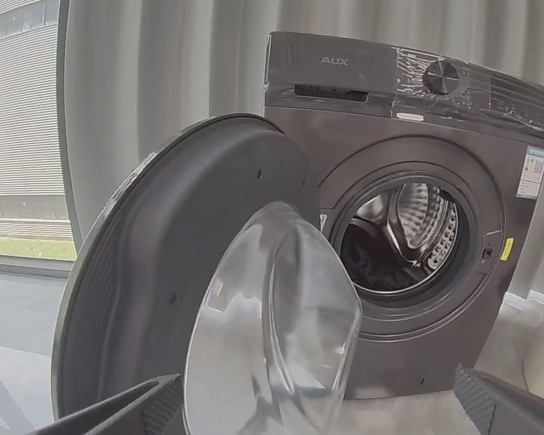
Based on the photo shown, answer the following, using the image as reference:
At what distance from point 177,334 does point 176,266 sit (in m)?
0.047

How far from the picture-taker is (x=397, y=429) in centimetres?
59.4

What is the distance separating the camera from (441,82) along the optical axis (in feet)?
1.350

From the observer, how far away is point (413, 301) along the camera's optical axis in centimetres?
60.1

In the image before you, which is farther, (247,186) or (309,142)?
(309,142)

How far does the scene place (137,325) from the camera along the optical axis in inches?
6.18

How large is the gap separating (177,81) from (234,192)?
0.760 meters

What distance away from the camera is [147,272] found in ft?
0.516

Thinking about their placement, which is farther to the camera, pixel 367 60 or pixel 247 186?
pixel 367 60

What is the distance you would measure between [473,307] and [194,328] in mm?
657

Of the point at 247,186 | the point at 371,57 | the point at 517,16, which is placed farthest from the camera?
the point at 517,16

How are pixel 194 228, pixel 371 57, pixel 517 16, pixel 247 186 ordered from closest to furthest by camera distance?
pixel 194 228
pixel 247 186
pixel 371 57
pixel 517 16

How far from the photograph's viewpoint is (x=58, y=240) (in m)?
1.248

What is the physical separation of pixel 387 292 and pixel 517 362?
2.167 feet

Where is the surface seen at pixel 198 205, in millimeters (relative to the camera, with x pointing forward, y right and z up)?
(184, -46, 8)

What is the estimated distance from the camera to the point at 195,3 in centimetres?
73.2

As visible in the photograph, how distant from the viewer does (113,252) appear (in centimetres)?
15.3

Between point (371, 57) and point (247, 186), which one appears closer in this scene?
point (247, 186)

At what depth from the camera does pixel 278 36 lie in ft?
1.405

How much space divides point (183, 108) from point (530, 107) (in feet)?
2.892

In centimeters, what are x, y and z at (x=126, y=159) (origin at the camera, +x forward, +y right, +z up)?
(89.3, -46.3, 18.6)

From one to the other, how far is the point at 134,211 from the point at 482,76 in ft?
1.886

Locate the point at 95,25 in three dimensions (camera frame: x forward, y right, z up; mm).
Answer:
(742, -549, 580)
